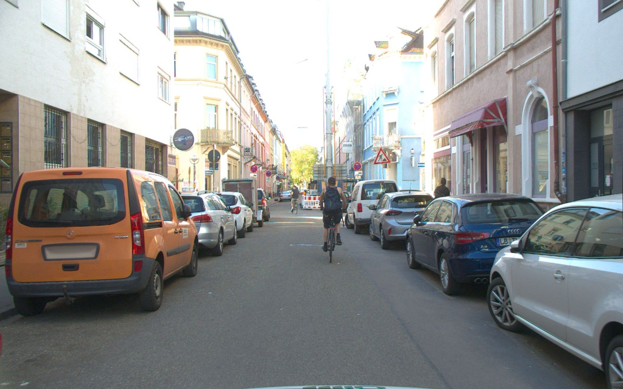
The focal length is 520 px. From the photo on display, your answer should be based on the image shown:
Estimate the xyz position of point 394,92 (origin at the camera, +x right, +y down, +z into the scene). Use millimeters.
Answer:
(5747, -6992, 38852)

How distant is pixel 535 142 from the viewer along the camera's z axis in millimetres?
13880

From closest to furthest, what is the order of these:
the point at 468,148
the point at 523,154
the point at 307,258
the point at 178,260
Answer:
the point at 178,260 → the point at 307,258 → the point at 523,154 → the point at 468,148

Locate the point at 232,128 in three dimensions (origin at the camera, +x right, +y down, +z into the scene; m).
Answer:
(-7.14, -5.08, 44.38)

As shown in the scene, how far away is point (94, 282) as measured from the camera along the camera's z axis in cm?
628

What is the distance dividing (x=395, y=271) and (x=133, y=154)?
12.2 meters

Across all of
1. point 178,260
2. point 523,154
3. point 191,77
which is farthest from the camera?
point 191,77

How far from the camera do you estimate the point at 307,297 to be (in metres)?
7.62

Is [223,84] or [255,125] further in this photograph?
[255,125]

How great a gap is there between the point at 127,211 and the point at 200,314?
1.55 meters

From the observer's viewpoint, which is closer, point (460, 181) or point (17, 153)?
point (17, 153)

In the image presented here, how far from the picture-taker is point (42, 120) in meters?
12.1

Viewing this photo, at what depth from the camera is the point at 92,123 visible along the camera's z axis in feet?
50.3

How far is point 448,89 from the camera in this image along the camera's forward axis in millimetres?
20922

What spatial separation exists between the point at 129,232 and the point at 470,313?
437cm

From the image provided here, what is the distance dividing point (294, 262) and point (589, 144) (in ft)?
22.3

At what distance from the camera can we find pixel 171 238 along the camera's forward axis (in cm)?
753

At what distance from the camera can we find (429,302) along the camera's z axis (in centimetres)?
724

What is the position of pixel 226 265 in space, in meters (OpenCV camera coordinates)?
(-1.87, 1.47, 10.94)

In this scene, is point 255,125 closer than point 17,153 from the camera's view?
No

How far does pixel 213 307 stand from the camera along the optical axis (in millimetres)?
7007

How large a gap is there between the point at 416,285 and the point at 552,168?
587 cm

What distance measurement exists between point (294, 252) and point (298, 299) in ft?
18.2
